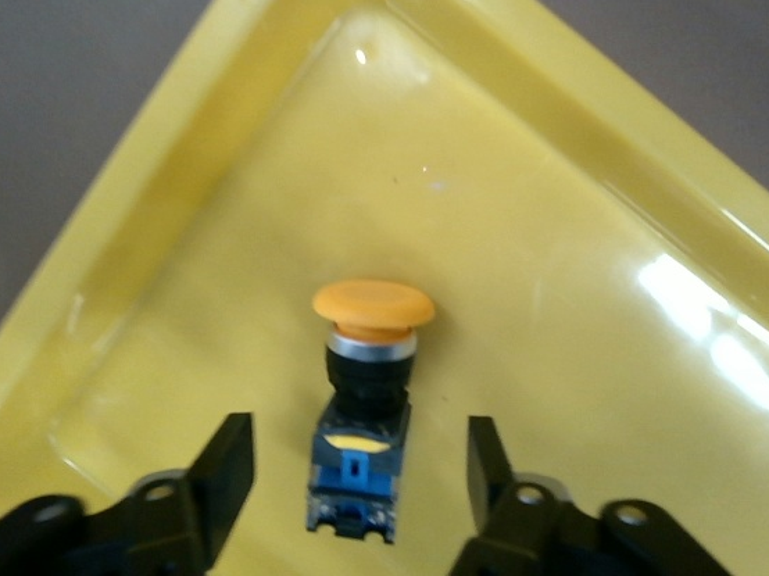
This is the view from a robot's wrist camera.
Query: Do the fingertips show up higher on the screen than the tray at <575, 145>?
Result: no
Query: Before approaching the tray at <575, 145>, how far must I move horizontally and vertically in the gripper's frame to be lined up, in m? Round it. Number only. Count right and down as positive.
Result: [0.07, -0.09]
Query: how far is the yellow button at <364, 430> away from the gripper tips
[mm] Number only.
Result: 3
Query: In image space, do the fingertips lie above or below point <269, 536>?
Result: above
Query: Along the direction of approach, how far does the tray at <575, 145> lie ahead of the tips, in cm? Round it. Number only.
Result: 2
